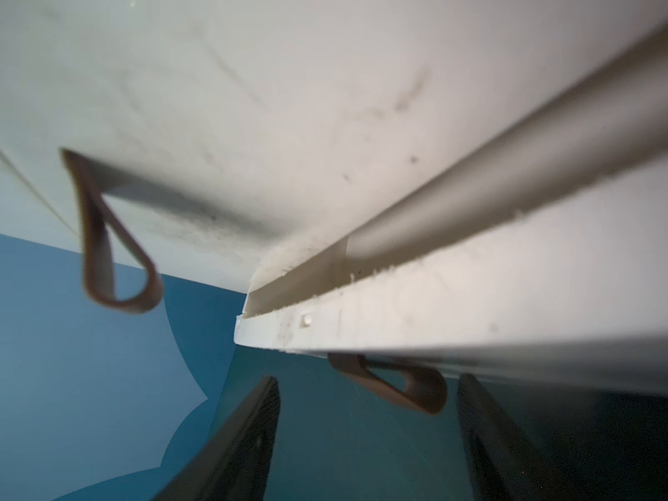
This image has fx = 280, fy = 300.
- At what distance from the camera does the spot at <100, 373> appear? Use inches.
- 22.3 inches.
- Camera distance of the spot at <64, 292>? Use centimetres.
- 54.9 centimetres.
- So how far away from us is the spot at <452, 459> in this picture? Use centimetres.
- 10.8 centimetres.
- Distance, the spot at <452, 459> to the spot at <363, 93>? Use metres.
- 0.126 metres.
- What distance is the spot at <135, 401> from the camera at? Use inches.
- 23.1 inches.
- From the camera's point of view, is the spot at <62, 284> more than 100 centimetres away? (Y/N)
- N.
